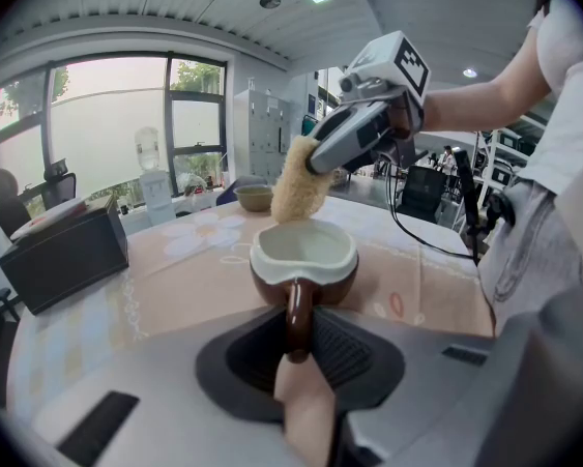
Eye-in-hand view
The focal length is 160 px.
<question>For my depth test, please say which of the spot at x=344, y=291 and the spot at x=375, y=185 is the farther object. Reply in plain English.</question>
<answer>It would be the spot at x=375, y=185.</answer>
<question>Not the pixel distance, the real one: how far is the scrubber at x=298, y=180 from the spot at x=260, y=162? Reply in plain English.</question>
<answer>Approximately 226.0 centimeters.</answer>
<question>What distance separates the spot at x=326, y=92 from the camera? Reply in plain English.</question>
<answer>330.7 centimeters or so.</answer>
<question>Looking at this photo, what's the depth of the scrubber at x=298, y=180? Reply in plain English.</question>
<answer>It's 15.0 centimeters away.</answer>
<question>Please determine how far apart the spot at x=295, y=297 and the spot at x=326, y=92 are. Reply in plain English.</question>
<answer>Roughly 513.7 centimeters.</answer>
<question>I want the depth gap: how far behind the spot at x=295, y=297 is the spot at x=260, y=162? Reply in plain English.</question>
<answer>I'd say 202.4 centimeters.</answer>
